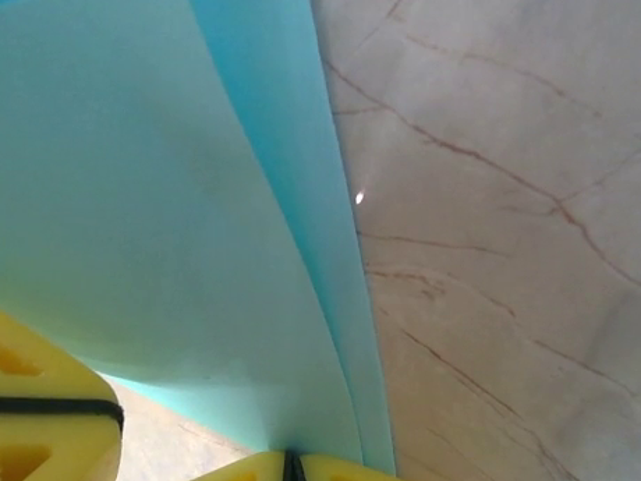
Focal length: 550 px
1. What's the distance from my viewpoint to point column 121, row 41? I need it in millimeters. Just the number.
61
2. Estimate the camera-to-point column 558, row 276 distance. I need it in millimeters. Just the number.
59
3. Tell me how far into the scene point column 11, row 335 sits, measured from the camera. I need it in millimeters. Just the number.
65
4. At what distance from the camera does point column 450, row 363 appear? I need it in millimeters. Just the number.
69
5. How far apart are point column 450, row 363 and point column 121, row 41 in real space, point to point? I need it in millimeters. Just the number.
55
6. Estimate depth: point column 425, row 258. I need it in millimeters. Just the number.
64
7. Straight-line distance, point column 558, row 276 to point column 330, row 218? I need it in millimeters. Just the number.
26
